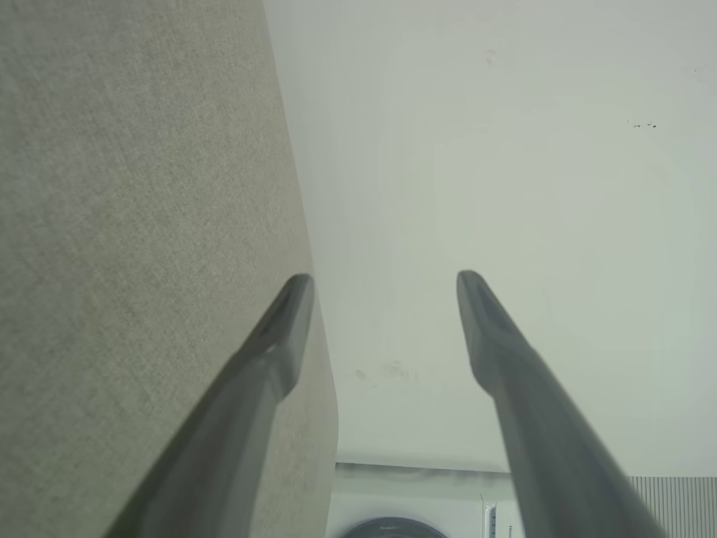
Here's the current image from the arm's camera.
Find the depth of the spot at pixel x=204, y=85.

About 0.222 metres from the camera.

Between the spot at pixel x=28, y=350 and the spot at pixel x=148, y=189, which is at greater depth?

I think the spot at pixel x=148, y=189.

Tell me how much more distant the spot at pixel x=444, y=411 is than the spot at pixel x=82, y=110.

Roughly 0.902 metres farther from the camera.

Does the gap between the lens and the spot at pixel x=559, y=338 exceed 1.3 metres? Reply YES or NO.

NO

